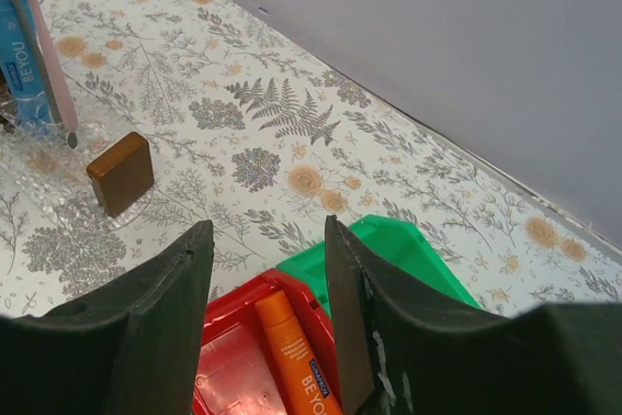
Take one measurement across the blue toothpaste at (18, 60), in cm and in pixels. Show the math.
Physical size ≈ 2.9 cm
Opposite edges: (1, 67), (31, 55)
Apparent size = √((31 - 1)² + (67 - 55)²) = 32 px
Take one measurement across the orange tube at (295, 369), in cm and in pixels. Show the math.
Physical size ≈ 3.1 cm
Opposite edges: (281, 376), (316, 360)
Apparent size = √((316 - 281)² + (376 - 360)²) = 38 px
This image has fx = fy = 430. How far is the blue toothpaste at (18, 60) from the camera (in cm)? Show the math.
Depth = focal length × physical size / apparent size = 430 × 2.9 / 32 = 39.0 cm
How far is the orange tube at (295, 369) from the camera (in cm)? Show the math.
Depth = focal length × physical size / apparent size = 430 × 3.1 / 38 = 35.1 cm
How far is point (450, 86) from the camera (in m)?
0.55
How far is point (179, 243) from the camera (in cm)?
12.2
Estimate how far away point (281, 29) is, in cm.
65.2
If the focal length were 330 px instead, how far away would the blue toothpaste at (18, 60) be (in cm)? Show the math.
Depth = focal length × physical size / apparent size = 330 × 2.9 / 32 = 29.9 cm
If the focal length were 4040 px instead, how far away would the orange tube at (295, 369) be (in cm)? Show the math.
Depth = focal length × physical size / apparent size = 4040 × 3.1 / 38 = 329.6 cm
